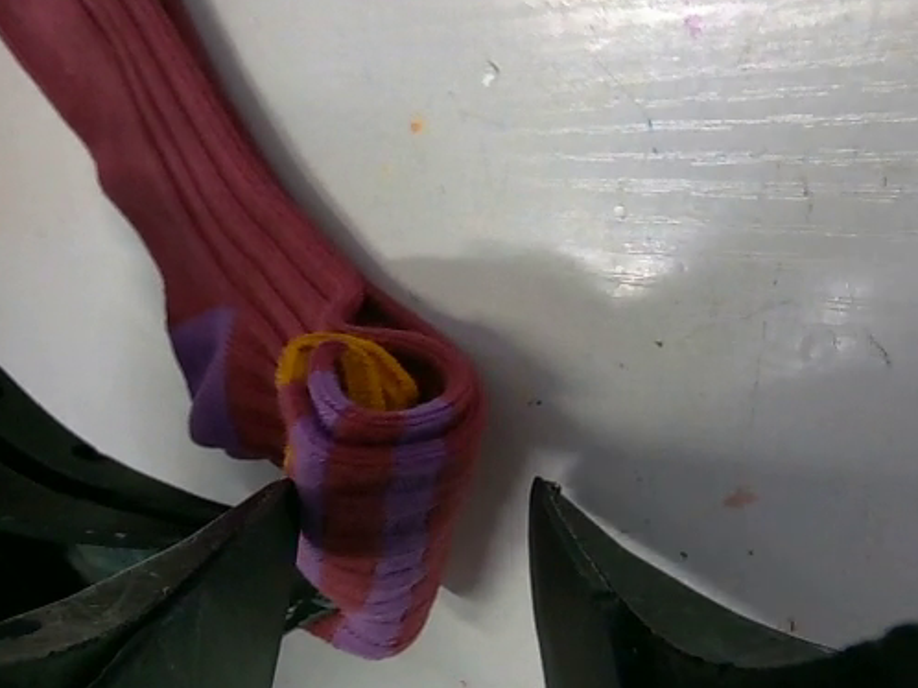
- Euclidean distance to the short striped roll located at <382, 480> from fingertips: 10 mm
